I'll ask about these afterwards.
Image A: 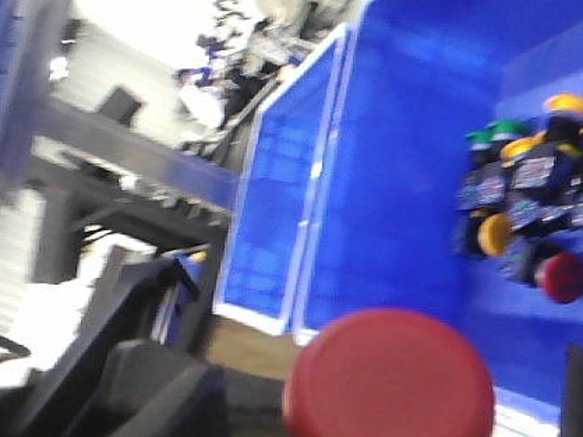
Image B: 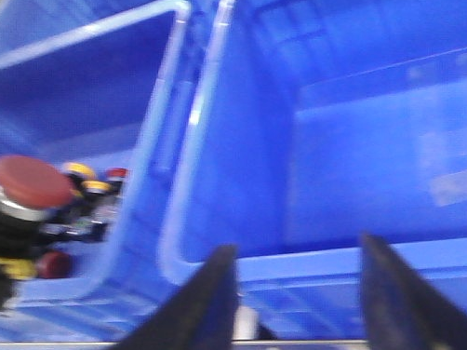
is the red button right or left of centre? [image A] right
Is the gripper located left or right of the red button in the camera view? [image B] right
